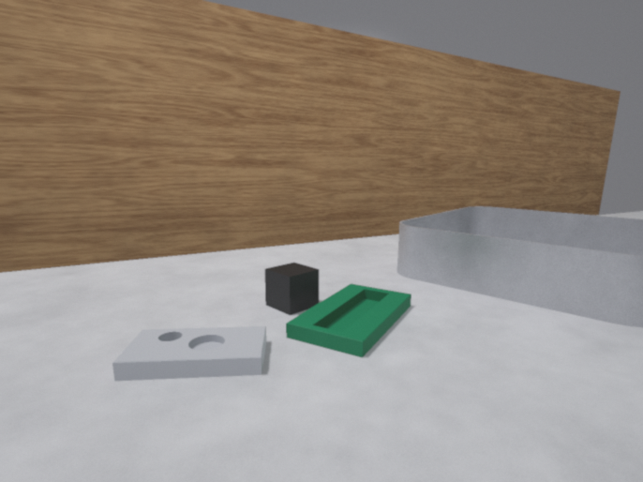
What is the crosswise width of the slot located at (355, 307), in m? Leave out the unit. 0.026
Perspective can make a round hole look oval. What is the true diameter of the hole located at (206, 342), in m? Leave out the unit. 0.024
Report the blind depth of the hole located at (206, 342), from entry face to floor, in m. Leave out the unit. 0.006
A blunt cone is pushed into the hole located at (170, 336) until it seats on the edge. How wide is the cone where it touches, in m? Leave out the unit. 0.016
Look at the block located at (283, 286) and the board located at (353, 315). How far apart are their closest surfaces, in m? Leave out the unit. 0.013
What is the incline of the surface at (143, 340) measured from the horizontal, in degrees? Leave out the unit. 0
